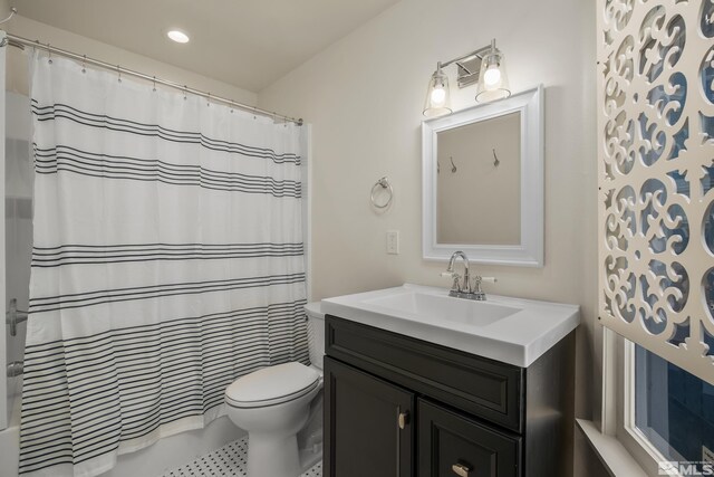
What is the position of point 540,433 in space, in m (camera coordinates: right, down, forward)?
(0.52, 0.55, 0.91)

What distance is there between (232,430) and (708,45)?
2.49 m

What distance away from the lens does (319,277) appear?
2.26m

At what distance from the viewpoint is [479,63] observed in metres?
1.39

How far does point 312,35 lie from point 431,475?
7.57 feet

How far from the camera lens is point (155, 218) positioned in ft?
5.50

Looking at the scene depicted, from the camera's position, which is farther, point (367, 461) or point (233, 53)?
point (233, 53)

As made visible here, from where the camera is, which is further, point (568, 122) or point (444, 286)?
point (444, 286)

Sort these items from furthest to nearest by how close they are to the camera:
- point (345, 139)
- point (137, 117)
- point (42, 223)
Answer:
point (345, 139) → point (137, 117) → point (42, 223)

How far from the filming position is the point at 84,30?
79.3 inches

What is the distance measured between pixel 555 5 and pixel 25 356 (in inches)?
99.0

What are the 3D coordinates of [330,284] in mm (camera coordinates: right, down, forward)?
(-177, 308, 2168)

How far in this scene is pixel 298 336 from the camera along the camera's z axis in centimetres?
226

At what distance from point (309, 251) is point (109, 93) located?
1405 mm

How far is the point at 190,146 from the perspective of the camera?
5.92 feet

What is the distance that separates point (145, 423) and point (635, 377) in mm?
2078

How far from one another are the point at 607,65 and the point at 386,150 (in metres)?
1.03

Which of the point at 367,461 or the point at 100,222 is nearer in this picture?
the point at 367,461

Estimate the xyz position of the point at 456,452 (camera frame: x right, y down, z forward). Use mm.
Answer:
(284, 609, 916)

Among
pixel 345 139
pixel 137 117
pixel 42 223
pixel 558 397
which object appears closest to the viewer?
pixel 558 397

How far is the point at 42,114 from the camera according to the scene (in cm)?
138

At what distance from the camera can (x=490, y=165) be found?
141 cm

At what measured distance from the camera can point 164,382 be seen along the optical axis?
1695 millimetres
